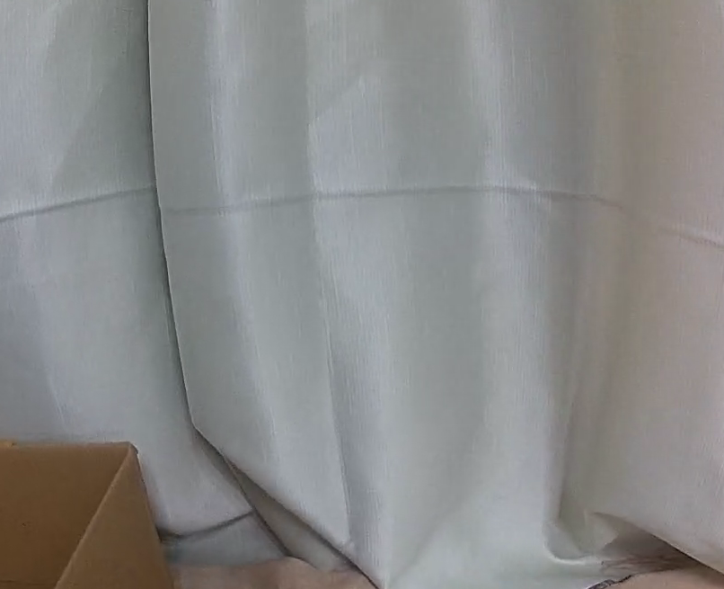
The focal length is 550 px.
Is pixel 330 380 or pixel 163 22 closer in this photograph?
pixel 163 22

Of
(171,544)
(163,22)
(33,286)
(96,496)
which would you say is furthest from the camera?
(171,544)

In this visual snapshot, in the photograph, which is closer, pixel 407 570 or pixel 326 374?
pixel 326 374

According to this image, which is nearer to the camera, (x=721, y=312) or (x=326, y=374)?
(x=721, y=312)

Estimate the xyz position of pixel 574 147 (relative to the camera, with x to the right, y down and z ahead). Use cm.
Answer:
(12.4, -9.4, 31.1)

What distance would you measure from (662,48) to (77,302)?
34.6cm

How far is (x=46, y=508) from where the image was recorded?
12.13 inches

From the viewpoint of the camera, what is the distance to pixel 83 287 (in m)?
0.29

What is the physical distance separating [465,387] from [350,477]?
0.315 ft

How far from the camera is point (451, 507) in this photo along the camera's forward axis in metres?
0.37

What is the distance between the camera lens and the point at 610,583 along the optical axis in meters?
0.36

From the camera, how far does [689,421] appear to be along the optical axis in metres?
0.28

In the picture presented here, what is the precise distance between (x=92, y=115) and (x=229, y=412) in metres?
0.19

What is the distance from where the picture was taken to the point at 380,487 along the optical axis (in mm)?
355

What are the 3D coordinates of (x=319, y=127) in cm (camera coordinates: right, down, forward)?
(-2.3, -8.9, 28.3)

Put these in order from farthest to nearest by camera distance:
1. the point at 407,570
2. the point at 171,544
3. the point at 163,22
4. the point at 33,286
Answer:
1. the point at 171,544
2. the point at 407,570
3. the point at 33,286
4. the point at 163,22

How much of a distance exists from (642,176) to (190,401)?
0.29m

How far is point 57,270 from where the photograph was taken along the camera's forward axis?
28.0 centimetres

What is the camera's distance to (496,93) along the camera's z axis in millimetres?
297

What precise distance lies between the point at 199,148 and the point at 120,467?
176mm

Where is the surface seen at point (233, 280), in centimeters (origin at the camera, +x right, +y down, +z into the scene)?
(-6.9, -1.0, 29.6)

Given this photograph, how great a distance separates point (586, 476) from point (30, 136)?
1.359 ft

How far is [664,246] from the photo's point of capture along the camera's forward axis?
26.3 centimetres
